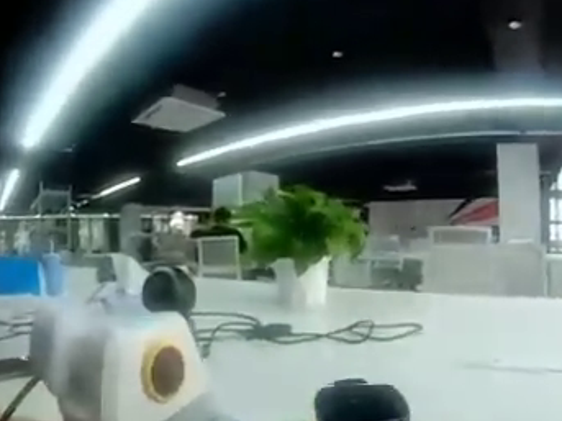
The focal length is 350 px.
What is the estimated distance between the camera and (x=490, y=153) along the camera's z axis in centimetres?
421.4

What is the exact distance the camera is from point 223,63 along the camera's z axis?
3.222 meters

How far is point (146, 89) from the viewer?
3570mm

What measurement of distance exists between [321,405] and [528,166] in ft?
16.129

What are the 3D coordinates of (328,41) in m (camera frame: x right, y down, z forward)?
(0.330, -1.520, 2.842)

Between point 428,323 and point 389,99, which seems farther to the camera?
point 389,99

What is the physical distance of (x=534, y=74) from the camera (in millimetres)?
2600

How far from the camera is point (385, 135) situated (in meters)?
4.346

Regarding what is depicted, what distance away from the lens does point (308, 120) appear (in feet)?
13.846

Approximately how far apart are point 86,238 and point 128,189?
3.402 feet

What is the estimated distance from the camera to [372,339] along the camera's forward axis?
1.795ft

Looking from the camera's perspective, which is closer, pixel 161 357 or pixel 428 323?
pixel 161 357

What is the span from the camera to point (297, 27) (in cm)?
266.9

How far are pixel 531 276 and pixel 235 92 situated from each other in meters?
3.496

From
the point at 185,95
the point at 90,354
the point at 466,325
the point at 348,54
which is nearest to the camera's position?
the point at 90,354

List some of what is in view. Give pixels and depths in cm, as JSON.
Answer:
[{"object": "potted plant", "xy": [295, 230], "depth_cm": 84.1}]

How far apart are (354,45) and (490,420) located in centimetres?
312.9

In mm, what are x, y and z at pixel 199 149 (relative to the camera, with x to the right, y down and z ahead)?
(-1224, -894, 4962)
